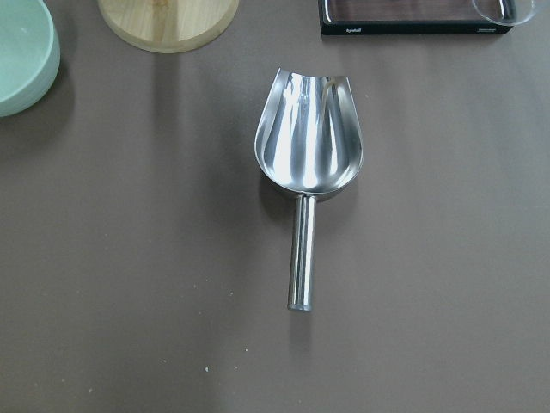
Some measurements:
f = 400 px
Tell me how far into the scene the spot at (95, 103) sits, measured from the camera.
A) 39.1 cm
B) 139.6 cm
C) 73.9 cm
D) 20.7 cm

A)

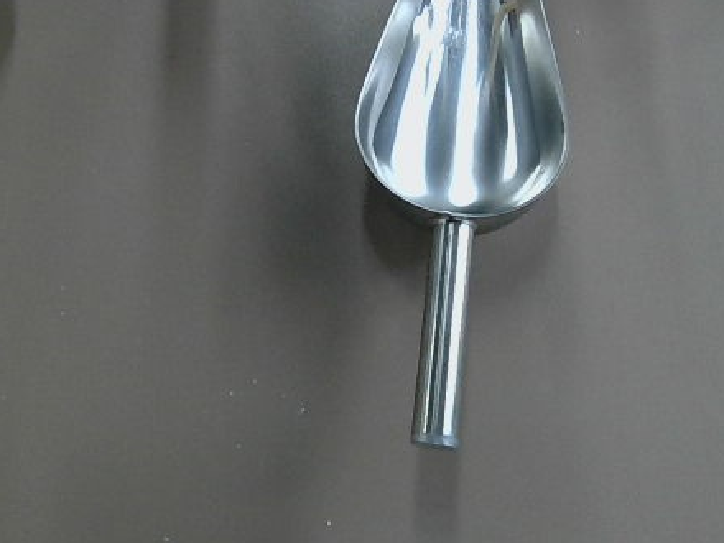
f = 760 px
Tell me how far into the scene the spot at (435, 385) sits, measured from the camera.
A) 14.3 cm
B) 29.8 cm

B)

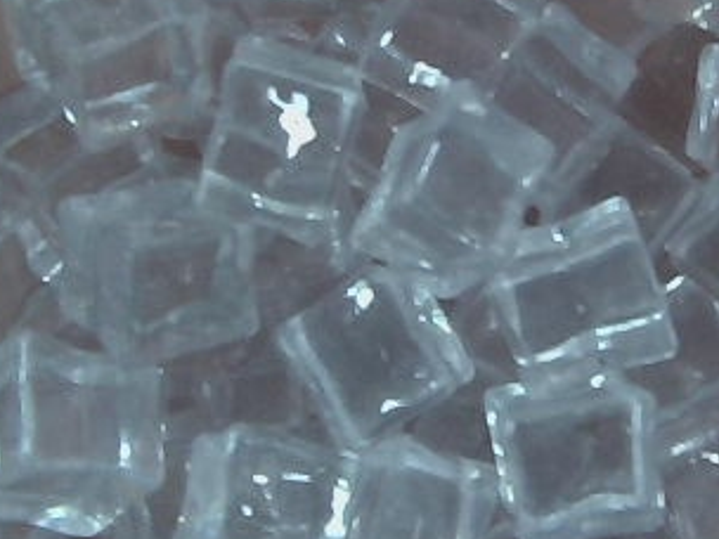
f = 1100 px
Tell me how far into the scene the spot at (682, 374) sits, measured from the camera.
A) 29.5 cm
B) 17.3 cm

B)

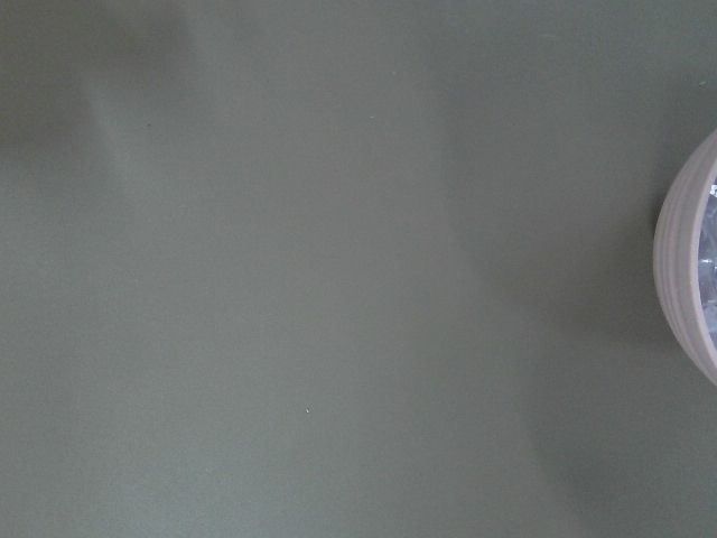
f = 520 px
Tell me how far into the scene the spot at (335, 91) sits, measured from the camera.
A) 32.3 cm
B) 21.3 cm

A)

